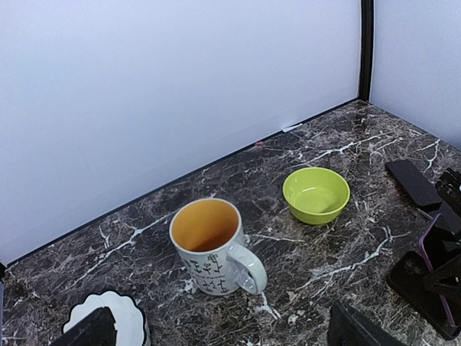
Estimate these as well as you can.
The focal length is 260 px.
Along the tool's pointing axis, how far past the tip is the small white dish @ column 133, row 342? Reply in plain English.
To be level with the small white dish @ column 133, row 342, the gripper must still advance 0.130 m.

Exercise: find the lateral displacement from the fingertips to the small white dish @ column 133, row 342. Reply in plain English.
The sideways correction needed to align the end effector with the small white dish @ column 133, row 342 is 0.119 m left.

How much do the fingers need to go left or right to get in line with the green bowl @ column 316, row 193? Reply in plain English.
The arm's lateral step to align the jaws with the green bowl @ column 316, row 193 is 0.177 m right.

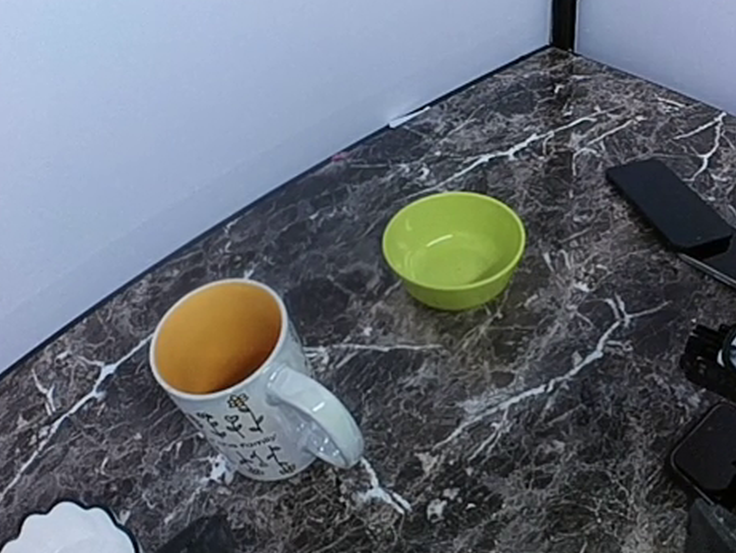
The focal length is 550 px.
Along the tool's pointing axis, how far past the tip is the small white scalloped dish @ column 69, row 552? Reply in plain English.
To be level with the small white scalloped dish @ column 69, row 552, the gripper must still advance 0.115 m.

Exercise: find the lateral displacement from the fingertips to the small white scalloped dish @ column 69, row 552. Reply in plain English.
The sideways correction needed to align the end effector with the small white scalloped dish @ column 69, row 552 is 0.275 m left.

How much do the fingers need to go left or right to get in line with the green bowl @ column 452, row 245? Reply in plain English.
The arm's lateral step to align the jaws with the green bowl @ column 452, row 245 is 0.001 m left.

